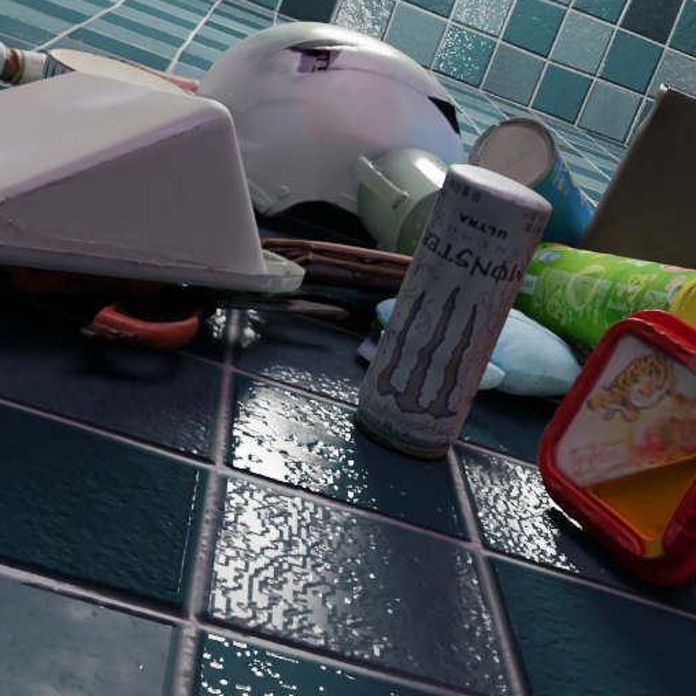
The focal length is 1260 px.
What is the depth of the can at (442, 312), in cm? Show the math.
Edge pixels: (505, 177), (396, 449)
Physical span ≈ 15.3 cm
Apparent span = sqrt((505 - 396)^2 + (449 - 177)^2) = 293 px
Depth = focal length * physical span / apparent span = 1260 * 15.3 / 293 = 65.8 cm
